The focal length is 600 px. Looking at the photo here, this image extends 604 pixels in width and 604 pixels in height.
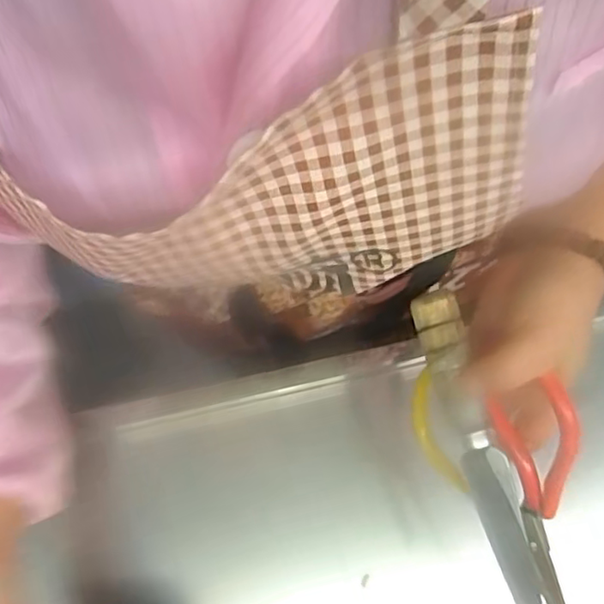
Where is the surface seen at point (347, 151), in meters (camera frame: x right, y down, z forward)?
(0.015, -0.050, 0.233)

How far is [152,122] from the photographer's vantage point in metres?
0.224

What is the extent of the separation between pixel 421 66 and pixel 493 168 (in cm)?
5.6

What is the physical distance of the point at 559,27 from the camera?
207 millimetres

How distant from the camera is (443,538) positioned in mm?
573

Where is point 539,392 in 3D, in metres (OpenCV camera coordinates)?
(0.139, 0.059, 0.362)

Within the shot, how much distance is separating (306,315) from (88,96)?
11.51 inches

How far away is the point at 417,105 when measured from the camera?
218 millimetres

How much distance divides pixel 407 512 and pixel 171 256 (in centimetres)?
44.1

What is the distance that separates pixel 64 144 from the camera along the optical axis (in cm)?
23.3

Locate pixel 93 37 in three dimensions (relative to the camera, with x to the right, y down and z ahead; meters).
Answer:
(-0.066, -0.078, 0.204)

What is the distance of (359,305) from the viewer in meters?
0.483

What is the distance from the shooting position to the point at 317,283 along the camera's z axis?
0.341 meters

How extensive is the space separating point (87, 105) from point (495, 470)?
0.287m

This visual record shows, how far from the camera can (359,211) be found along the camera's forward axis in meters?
0.260

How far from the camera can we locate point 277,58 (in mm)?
181
